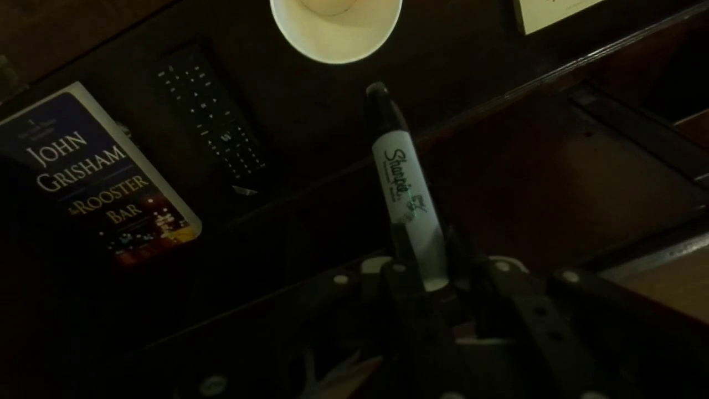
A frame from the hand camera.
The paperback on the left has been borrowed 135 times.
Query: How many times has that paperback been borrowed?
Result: 135 times
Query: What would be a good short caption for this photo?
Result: Gripper with a Sharpie over a dark table
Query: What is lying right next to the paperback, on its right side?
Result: A black remote
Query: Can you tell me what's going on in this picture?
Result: In a dimly lit view of a dark wooden surface, a black gripper is at a Sharpie marker, with a John Grisham paperback, a black remote and a pale round cup or bowl nearby.
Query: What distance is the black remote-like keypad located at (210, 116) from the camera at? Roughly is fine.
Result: approximately 391 millimetres
